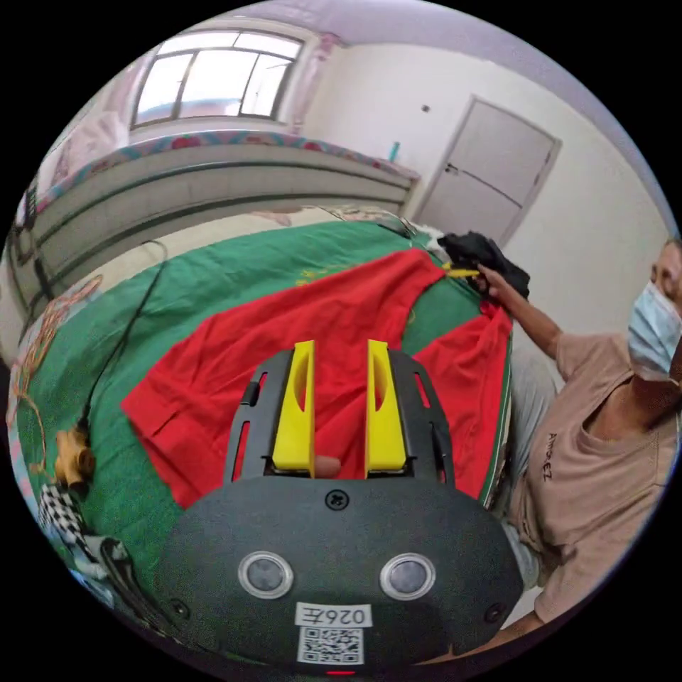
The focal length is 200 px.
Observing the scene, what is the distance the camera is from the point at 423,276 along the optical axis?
1.851 feet

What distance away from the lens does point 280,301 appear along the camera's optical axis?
320 millimetres

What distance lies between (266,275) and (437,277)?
0.534m

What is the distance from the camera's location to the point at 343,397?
261 mm

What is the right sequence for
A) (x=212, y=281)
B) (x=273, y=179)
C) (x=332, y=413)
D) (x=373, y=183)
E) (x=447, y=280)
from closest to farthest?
(x=332, y=413)
(x=212, y=281)
(x=447, y=280)
(x=273, y=179)
(x=373, y=183)

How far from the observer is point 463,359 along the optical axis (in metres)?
0.374

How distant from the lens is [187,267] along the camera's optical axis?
32.4cm

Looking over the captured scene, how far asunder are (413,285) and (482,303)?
0.324 meters

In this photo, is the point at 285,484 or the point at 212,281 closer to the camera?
the point at 285,484

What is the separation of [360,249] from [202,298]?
46.5cm

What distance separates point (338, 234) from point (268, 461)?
65.9cm

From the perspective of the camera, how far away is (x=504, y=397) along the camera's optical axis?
36.7cm

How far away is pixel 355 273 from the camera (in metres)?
0.442

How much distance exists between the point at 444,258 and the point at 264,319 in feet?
2.574

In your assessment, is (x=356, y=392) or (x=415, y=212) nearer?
(x=356, y=392)

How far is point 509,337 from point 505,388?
0.852 feet

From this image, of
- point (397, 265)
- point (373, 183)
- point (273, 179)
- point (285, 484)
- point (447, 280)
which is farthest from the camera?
point (373, 183)

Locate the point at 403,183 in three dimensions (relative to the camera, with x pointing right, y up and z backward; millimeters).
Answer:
(722, 1943, -1851)

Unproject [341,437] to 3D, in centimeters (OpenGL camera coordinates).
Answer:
(-0.2, -10.6, -22.4)

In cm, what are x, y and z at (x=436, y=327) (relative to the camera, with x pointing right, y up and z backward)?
(22.0, 4.7, -44.1)

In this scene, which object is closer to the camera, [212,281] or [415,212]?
[212,281]

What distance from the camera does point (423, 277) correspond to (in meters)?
0.561

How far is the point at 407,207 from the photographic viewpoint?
217.1 cm
